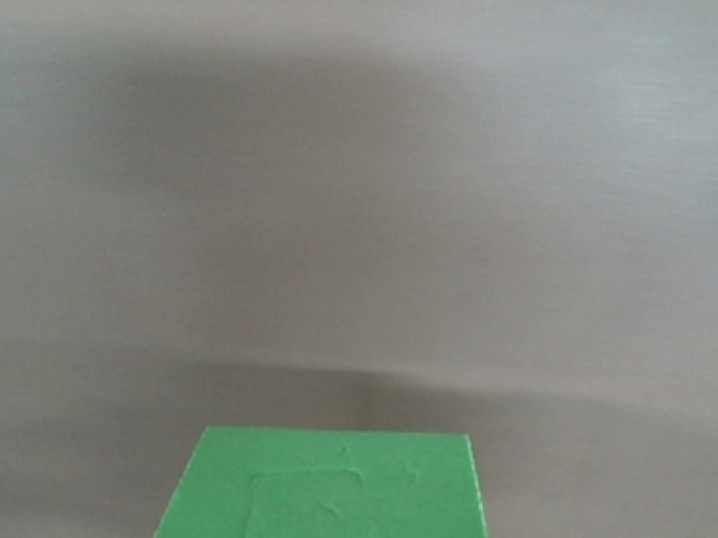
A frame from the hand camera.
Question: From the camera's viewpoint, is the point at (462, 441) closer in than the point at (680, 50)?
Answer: Yes.

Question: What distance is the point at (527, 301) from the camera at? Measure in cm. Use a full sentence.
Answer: The point at (527, 301) has a depth from the camera of 20.6 centimetres.

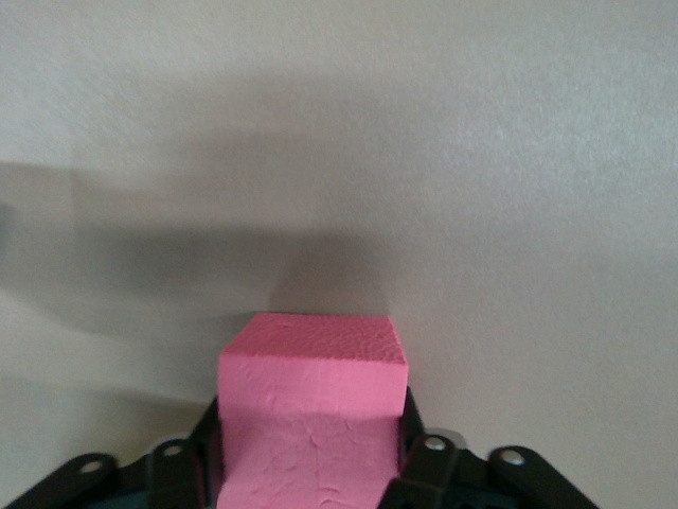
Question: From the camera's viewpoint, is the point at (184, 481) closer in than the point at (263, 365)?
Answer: Yes.

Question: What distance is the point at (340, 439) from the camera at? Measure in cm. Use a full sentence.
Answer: The point at (340, 439) has a depth from the camera of 13.2 centimetres.

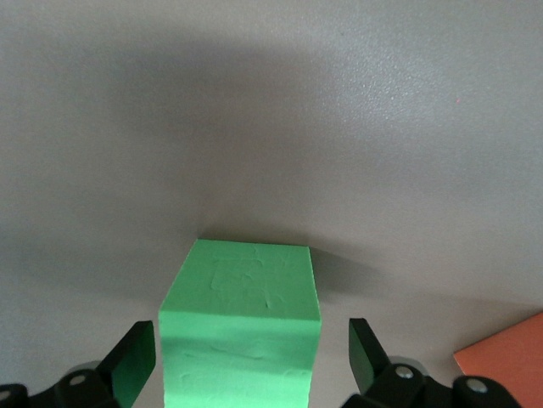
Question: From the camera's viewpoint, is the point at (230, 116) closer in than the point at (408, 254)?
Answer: Yes.

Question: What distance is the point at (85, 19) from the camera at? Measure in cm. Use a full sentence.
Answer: The point at (85, 19) has a depth from the camera of 13.9 centimetres.

